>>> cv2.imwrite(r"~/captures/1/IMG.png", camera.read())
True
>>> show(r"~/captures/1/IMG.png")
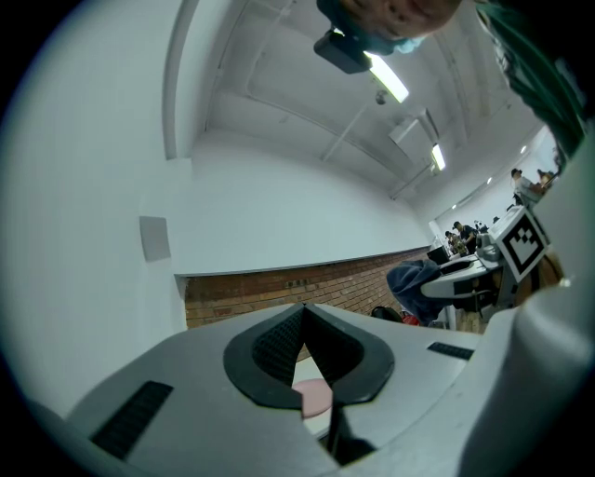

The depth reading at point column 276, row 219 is 3.7 ft.
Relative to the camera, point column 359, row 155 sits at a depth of 7.4 ft.
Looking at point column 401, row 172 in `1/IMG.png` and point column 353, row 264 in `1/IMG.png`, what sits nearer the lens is point column 353, row 264 in `1/IMG.png`.
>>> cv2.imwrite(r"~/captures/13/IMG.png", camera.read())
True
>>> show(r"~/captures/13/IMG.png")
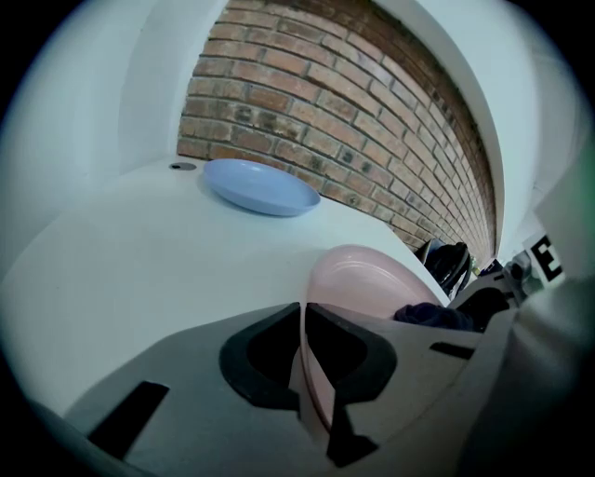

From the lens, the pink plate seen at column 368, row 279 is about 0.6 ft away.
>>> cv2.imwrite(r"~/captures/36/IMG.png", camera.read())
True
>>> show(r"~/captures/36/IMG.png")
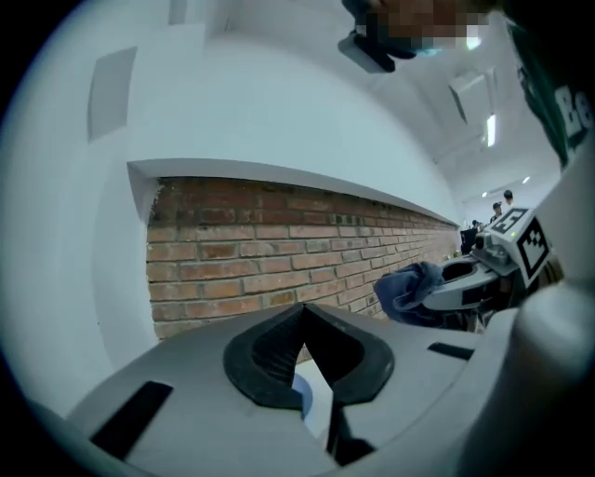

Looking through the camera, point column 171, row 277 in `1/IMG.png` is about 1.9 ft away.
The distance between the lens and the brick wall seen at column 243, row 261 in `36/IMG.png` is 1.4 ft.
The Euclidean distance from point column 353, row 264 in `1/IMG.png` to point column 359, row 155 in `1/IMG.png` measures 6.6 ft.
